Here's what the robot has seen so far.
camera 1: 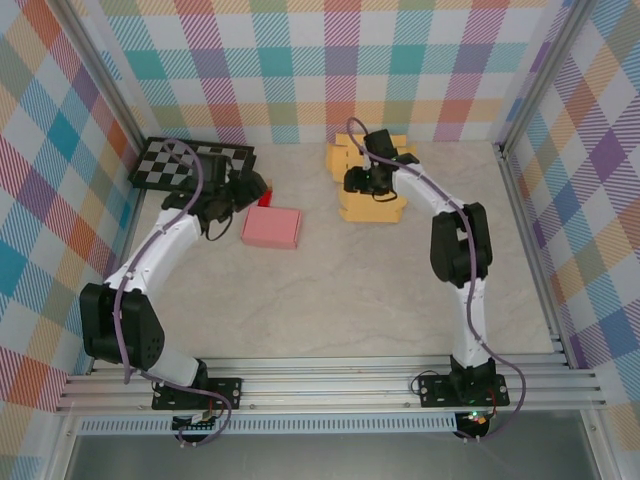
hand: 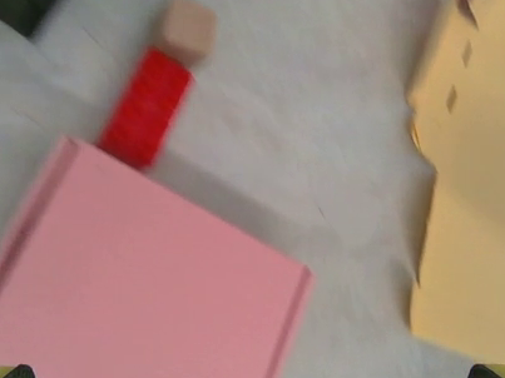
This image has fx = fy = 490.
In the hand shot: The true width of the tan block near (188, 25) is thirty-four millimetres.
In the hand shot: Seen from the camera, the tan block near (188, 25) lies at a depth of two hundred eighty-one millimetres.
